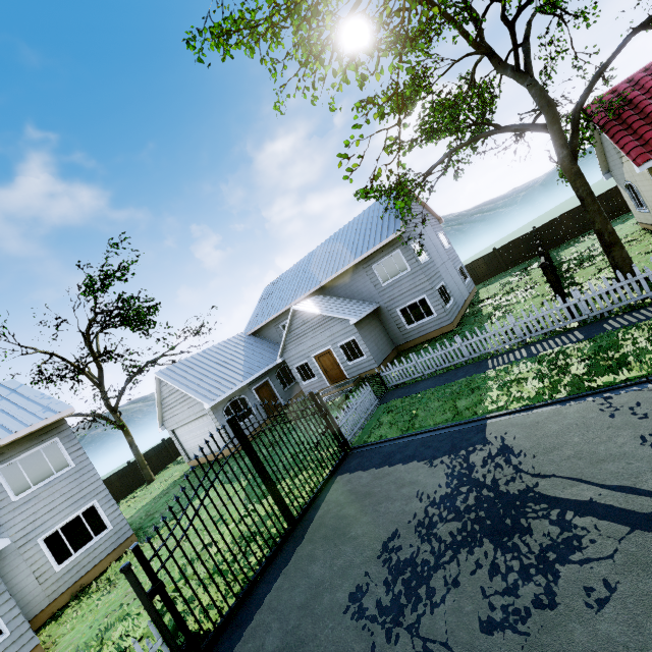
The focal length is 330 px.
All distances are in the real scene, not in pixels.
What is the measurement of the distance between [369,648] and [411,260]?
16599 millimetres

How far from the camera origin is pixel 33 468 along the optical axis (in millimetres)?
12570

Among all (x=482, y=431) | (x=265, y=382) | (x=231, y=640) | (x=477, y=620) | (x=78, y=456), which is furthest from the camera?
(x=265, y=382)

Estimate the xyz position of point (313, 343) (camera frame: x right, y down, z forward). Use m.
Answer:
(-0.78, 1.09, 20.02)

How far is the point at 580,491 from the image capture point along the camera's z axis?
5.30 m

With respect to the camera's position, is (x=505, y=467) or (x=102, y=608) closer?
(x=505, y=467)

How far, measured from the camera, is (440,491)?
7.09 meters

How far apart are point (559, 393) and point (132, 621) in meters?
12.4

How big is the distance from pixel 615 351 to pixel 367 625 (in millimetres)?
8270

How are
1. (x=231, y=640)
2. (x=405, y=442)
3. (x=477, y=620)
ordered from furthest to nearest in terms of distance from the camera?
1. (x=405, y=442)
2. (x=231, y=640)
3. (x=477, y=620)

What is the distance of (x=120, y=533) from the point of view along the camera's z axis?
13609 mm

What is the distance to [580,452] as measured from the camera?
238 inches

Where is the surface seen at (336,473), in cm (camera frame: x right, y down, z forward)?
(35, 476, 1054)

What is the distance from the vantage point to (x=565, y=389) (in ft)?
26.0

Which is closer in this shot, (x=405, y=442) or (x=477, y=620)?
(x=477, y=620)

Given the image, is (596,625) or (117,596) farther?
(117,596)

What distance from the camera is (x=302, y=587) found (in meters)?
6.67

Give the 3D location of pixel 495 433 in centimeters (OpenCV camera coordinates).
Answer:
(415, 263, 797)

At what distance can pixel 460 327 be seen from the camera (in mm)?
18297

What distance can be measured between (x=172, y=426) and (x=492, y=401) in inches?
791

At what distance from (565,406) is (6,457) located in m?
18.3

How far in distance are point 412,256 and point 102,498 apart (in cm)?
1866

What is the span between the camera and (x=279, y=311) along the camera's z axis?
2375 cm
